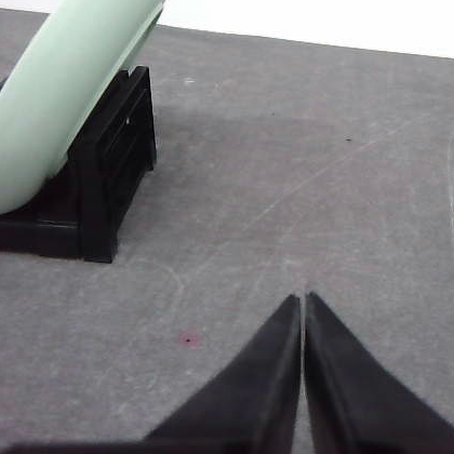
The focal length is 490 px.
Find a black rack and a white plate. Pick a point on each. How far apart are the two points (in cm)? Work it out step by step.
Black rack: at (74, 216), depth ≈ 27.9 cm
White plate: at (101, 26), depth ≈ 21.0 cm
Difference in the image plane ≈ 9.5 cm
Depth difference = 27.9 - 21.0 = 6.9 cm
Straight-line distance = sqrt(difference in the image plane^2 + depth difference^2) = sqrt(9.5^2 + 6.9^2) = 11.7 cm
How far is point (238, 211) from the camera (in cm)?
34.5
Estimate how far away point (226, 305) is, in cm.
27.1
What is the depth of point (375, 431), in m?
0.07
